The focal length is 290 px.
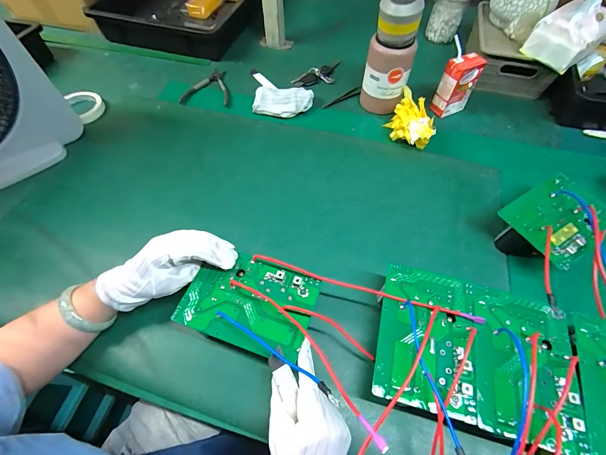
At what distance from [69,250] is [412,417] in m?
0.554

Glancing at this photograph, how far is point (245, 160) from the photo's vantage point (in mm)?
555

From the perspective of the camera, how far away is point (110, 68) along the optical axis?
72.1 centimetres

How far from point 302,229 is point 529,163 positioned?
0.463 metres

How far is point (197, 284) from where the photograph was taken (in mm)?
376

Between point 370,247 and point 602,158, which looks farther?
point 602,158

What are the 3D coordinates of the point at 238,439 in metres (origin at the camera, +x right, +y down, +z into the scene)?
(-0.098, 0.321, 0.442)

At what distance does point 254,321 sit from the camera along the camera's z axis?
1.162ft

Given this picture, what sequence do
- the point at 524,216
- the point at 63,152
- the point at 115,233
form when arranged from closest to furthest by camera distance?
the point at 524,216, the point at 115,233, the point at 63,152

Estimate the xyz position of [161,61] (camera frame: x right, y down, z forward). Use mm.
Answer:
(-351, -410, 721)

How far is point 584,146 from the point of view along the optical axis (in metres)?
0.584

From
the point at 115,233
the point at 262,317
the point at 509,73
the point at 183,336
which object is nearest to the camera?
the point at 262,317

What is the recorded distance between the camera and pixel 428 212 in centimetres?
50.0

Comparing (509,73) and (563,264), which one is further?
(509,73)

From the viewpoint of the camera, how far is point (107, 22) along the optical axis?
694 mm

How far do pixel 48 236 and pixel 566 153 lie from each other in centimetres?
95.1

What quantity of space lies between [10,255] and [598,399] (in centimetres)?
77.7

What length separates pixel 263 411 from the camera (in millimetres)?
345

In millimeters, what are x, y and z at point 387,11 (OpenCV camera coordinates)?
(144, -367, 496)

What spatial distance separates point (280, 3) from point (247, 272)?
66.9 centimetres

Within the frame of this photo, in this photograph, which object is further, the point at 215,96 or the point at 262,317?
the point at 215,96

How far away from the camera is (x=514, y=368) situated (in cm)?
32.4

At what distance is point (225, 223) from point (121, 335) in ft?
0.710
